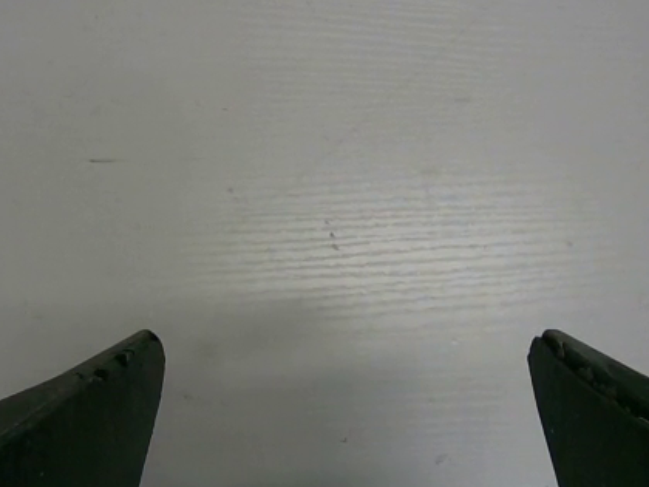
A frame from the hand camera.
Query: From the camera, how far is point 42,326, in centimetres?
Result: 23.6
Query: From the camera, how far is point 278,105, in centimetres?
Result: 25.0
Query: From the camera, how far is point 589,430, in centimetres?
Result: 11.0
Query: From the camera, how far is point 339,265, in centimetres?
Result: 24.5
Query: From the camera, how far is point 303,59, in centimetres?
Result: 25.2
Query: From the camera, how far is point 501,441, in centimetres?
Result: 24.3
